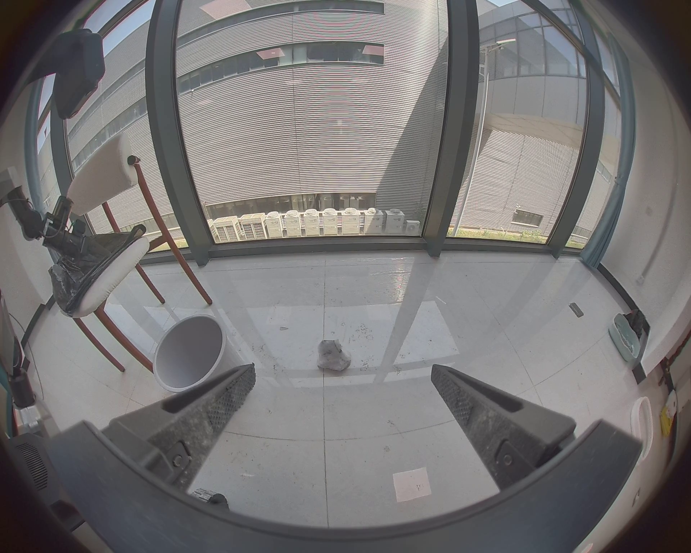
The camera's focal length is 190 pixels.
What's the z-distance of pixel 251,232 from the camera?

It's roughly 108.8 cm from the lens.

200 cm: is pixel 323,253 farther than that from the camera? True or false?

false

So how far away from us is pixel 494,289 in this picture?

Looks like 87.8 cm.

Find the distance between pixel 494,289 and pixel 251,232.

Roughly 148.3 cm.

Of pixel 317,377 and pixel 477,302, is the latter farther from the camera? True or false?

true

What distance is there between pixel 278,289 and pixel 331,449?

Close to 68.8 cm.

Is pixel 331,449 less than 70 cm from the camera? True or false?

true

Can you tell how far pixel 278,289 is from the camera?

Roughly 87.3 cm.

